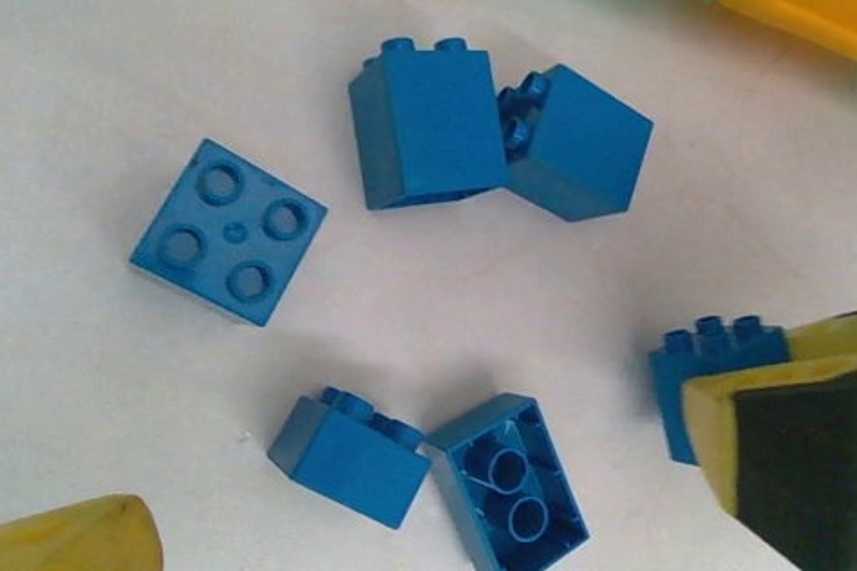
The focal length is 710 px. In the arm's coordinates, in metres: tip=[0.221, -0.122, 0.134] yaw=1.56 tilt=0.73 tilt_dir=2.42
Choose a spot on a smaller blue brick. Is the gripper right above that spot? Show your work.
Smaller blue brick: pixel (348, 452)
Where the gripper would land: (323, 441)
Gap right in the image ≈ 0.006 m
Gap up in the image ≈ -0.003 m
Image right, in the arm's axes = (cos(yaw), sin(yaw)) = (cos(1.56), sin(1.56)) = (0.011, 1.000)
Image up, in the arm's axes = (-sin(yaw), cos(yaw)) = (-1.000, 0.011)
Move = gap right × image right + gap up × image up = 0.006 × (0.011, 1.000) + (-0.003) × (-1.000, 0.011) = (0.003, 0.006) m
Target = tip + move = (0.221, -0.122) + (0.003, 0.006) = (0.224, -0.116) m
Distance to move = √(0.003² + 0.006²) = 0.007 m
Lined up (within 0.02 m)? 0.007 < 0.02, so yes
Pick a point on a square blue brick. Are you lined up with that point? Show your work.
Square blue brick: pixel (429, 131)
Where the gripper would land: (323, 441)
Gap right in the image ≈ 0.027 m
Gap up in the image ≈ 0.078 m
Image right, in the arm's axes = (cos(yaw), sin(yaw)) = (cos(1.56), sin(1.56)) = (0.011, 1.000)
Image up, in the arm's axes = (-sin(yaw), cos(yaw)) = (-1.000, 0.011)
Move = gap right × image right + gap up × image up = 0.027 × (0.011, 1.000) + 0.078 × (-1.000, 0.011) = (-0.078, 0.028) m
Target = tip + move = (0.221, -0.122) + (-0.078, 0.028) = (0.143, -0.094) m
Distance to move = √((-0.078)² + 0.028²) = 0.083 m
Lined up (within 0.02 m)? 0.083 ≥ 0.02, so no
